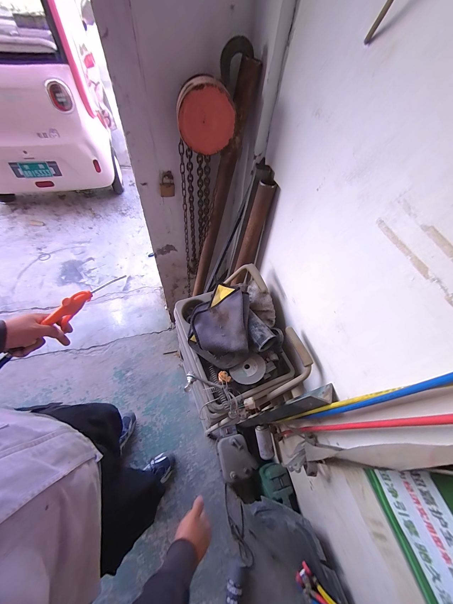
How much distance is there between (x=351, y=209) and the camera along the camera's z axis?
402mm

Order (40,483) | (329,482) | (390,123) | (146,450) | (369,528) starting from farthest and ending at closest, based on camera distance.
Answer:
1. (146,450)
2. (329,482)
3. (369,528)
4. (390,123)
5. (40,483)

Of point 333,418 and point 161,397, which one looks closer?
point 333,418

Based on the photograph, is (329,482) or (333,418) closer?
(333,418)

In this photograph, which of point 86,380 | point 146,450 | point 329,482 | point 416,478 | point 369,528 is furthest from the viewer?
point 86,380

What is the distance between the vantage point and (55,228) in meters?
2.061

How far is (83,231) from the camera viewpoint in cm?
205.8

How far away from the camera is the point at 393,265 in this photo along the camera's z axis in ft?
1.144

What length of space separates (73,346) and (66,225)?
1313mm

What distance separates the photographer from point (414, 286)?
1.049 feet

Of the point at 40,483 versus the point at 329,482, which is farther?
the point at 329,482

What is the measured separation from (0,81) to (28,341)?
6.998 ft

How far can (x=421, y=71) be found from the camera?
0.893ft

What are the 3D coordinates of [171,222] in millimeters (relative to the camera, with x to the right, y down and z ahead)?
(-216, -312, 889)

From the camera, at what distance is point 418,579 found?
0.404 meters

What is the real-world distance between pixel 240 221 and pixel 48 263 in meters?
1.781

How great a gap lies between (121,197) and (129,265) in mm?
1109

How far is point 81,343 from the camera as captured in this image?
142.2 centimetres

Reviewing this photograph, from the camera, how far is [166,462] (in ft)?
3.571

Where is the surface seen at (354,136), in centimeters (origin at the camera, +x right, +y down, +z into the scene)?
(21.0, -27.2, 37.2)

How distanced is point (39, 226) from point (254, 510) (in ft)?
8.752

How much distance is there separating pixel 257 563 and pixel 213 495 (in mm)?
306

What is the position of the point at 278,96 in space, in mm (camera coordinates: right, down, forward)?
(123, -485, 535)
